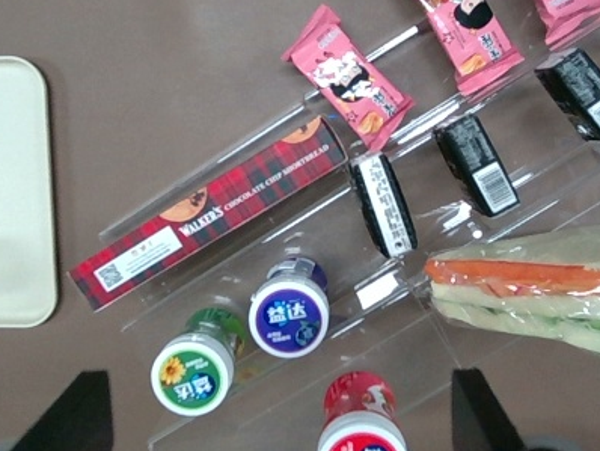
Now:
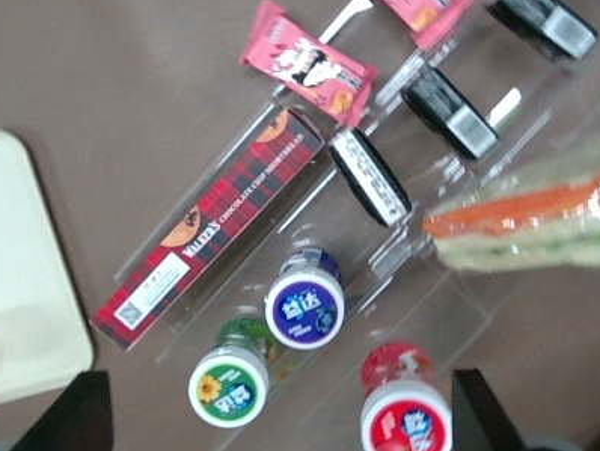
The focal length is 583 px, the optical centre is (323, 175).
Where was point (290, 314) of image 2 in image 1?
[273, 319]
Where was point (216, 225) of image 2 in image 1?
[219, 211]
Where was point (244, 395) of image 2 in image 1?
[206, 387]
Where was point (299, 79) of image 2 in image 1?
[336, 90]
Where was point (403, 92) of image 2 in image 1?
[436, 131]
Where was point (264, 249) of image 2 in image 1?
[256, 246]
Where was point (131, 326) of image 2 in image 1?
[108, 288]
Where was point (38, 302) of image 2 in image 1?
[15, 238]
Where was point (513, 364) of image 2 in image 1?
hidden
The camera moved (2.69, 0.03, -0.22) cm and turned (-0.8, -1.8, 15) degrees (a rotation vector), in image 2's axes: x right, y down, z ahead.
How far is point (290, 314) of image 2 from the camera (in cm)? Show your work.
In image 1: (273, 319)
Lens distortion: small
Corrected for the turn = (273, 319) rotated by (0.8, 1.8, -15) degrees = (329, 316)
Parallax in x = 329 - 290 = 39 px
Pixels from centre = 329 - 323 = 6 px
Depth = (focal length * move right - pixels from centre * move ahead) / parallax = (583 * 2.69 - 6 * (-0.22)) / 39 = (1568.27 - (-1.32)) / 39 = 1569.59 / 39 = 40.2 cm
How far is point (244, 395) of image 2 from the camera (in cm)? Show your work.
In image 1: (206, 387)
Lens distortion: small
Corrected for the turn = (206, 387) rotated by (0.8, 1.8, -15) degrees = (282, 397)
Parallax in x = 282 - 244 = 38 px
Pixels from centre = 282 - 323 = -41 px
Depth = (focal length * move right - pixels from centre * move ahead) / parallax = (583 * 2.69 - (-41) * (-0.22)) / 38 = (1568.27 - 9.02) / 38 = 1559.25 / 38 = 41.0 cm
